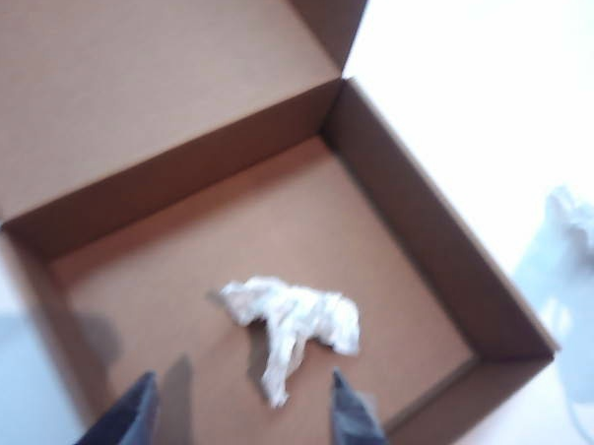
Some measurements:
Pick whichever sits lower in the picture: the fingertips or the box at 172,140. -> the fingertips
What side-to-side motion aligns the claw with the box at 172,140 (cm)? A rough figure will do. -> left 5
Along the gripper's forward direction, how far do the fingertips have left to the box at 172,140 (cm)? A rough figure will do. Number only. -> 15
